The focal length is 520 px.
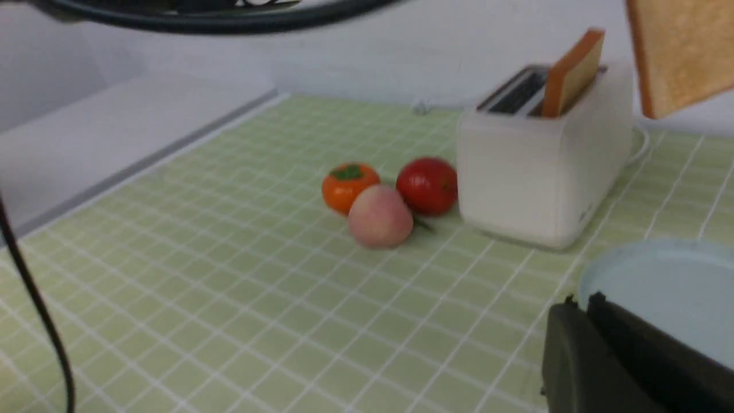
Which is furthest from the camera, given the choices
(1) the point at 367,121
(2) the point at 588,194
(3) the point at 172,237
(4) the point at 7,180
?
(4) the point at 7,180

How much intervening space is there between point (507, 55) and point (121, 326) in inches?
27.29

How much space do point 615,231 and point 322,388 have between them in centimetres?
36.5

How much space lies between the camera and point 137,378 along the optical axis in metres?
0.553

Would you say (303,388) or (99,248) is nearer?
(303,388)

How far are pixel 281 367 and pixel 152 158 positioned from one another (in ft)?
2.355

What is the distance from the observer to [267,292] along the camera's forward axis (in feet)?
2.065

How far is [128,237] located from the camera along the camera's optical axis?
2.680 feet

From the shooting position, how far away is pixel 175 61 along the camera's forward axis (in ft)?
4.930

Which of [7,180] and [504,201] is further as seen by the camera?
[7,180]

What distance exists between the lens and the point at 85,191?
98.7 centimetres

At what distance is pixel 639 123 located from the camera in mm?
780

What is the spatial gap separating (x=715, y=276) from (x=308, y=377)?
404 millimetres

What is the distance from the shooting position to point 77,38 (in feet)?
5.304

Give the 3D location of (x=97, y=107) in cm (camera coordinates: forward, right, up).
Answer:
(147.2, -78.9, 30.6)

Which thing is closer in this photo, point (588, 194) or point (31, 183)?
point (588, 194)

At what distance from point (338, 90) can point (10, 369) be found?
2.580ft

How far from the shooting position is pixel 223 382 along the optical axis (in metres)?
0.523

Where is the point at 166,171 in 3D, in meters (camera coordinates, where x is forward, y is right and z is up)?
(1.009, -0.409, 0.087)

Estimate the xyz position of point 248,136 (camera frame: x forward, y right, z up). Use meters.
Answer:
(1.072, -0.266, 0.164)

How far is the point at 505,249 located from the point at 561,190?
4.59 inches

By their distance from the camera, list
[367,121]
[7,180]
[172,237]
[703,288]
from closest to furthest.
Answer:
[703,288] < [172,237] < [367,121] < [7,180]

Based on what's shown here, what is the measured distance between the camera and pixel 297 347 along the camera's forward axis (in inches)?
21.34
